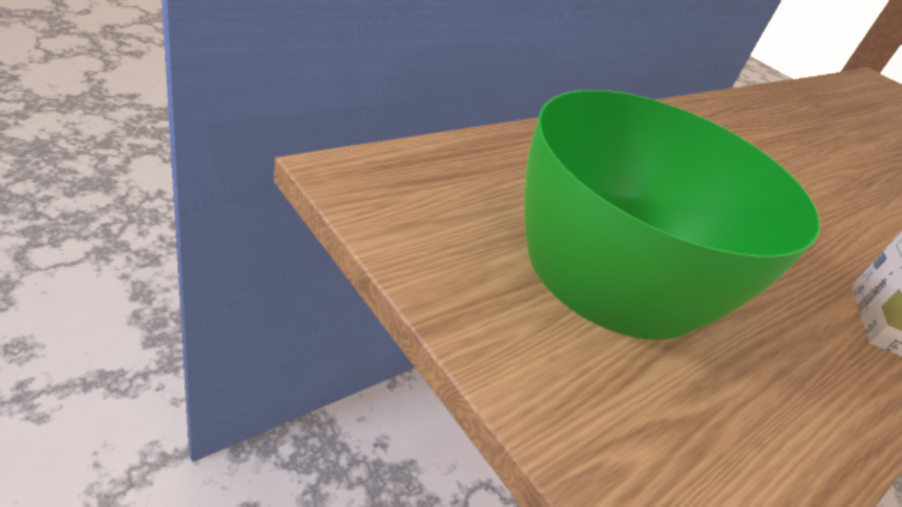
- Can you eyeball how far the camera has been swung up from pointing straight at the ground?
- about 51 degrees
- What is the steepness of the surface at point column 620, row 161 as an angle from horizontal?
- about 74 degrees
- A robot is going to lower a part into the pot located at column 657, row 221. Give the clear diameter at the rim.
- about 22 cm
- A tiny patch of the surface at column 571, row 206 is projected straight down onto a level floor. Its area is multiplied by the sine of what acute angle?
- about 5 degrees
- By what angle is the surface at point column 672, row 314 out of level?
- about 73 degrees
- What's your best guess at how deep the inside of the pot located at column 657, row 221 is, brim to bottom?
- about 11 cm
